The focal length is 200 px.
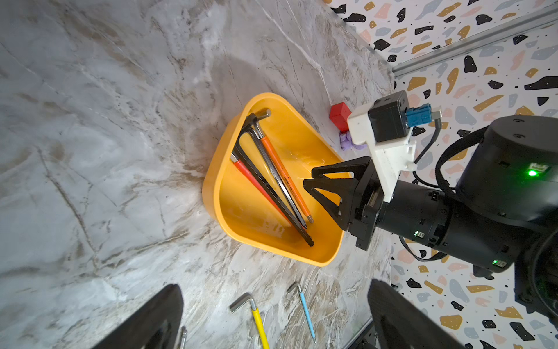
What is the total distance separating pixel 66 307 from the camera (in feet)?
0.549

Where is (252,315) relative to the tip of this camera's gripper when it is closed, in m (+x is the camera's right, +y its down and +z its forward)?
(-0.035, 0.137, 0.199)

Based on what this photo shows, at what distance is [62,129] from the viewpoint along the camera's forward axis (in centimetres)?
16.3

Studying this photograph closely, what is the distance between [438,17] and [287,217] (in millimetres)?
578

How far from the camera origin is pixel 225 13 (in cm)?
25.3

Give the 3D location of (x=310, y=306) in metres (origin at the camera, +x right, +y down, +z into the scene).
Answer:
(0.068, 0.229, 0.385)

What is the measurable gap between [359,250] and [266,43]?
483 mm

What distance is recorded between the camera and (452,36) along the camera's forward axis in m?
0.530

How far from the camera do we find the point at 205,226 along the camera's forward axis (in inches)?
9.61

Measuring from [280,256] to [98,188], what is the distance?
0.828 ft

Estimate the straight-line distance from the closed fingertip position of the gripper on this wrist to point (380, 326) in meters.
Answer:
0.047

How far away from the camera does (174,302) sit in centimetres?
8.9

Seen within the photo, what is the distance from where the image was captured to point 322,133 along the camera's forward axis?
39.6cm

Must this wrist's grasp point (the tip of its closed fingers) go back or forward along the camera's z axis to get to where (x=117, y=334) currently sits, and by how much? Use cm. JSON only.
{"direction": "back", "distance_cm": 3.1}

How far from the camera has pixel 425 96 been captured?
0.623 meters

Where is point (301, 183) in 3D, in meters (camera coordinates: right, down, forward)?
(0.046, 0.003, 0.347)

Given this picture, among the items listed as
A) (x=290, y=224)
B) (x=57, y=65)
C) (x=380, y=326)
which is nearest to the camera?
(x=380, y=326)

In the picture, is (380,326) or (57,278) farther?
(57,278)

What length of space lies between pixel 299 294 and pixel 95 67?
39.9 cm

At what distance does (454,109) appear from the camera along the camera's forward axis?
1.889 ft

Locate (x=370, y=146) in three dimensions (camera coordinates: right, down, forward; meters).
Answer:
(0.086, -0.030, 0.179)

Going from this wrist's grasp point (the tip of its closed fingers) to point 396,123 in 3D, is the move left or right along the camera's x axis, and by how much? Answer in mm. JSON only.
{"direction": "right", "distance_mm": 101}

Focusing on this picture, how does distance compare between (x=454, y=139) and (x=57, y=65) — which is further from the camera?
(x=454, y=139)

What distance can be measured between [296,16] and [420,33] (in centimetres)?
39.9

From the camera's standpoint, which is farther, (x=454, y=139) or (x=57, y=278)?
(x=454, y=139)

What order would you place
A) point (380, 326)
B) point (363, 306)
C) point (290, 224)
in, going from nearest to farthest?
point (380, 326) < point (290, 224) < point (363, 306)

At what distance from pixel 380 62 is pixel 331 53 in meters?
0.255
